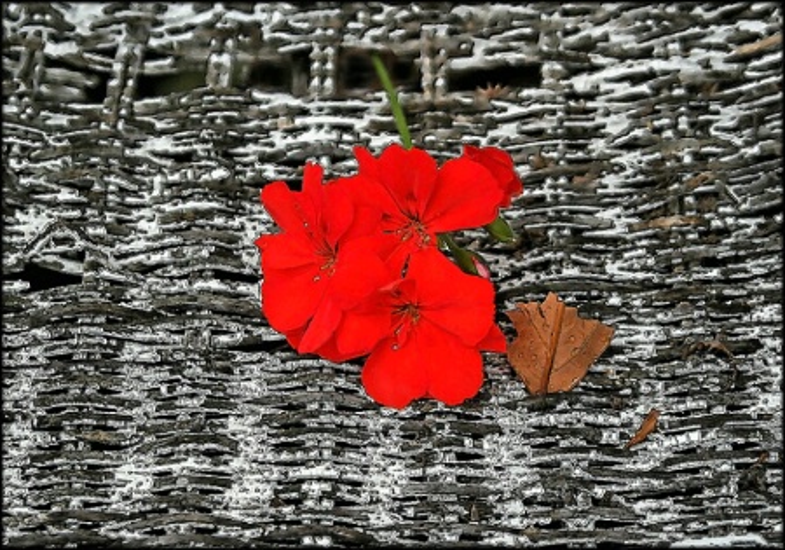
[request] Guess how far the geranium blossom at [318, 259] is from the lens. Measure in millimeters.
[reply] 337 mm
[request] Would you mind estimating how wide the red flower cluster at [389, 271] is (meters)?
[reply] 0.06 m
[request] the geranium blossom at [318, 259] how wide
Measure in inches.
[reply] 1 in
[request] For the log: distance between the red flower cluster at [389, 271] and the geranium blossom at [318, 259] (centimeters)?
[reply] 2 cm
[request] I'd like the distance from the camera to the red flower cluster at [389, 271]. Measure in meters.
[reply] 0.32 m
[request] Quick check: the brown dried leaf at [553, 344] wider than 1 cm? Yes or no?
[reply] yes
